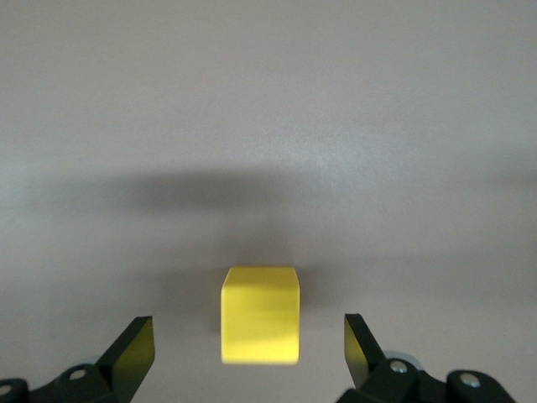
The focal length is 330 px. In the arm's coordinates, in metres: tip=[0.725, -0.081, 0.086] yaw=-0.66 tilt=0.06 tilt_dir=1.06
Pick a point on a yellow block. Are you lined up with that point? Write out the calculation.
Yellow block: at (260, 312)
Where the gripper would land: (251, 303)
Offset right in the image ≈ 0.005 m
Offset up in the image ≈ -0.006 m
Image right, in the arm's axes = (cos(yaw), sin(yaw)) = (cos(-0.66), sin(-0.66)) = (0.790, -0.613)
Image up, in the arm's axes = (-sin(yaw), cos(yaw)) = (0.613, 0.790)
Move = offset right × image right + offset up × image up = 0.005 × (0.790, -0.613) + (-0.006) × (0.613, 0.790) = (0.000, -0.008) m
Target = tip + move = (0.725, -0.081) + (0.000, -0.008) = (0.725, -0.089) m
Distance to move = √(0.000² + (-0.008)²) = 0.008 m
Lined up (within 0.02 m)? 0.008 < 0.02, so yes
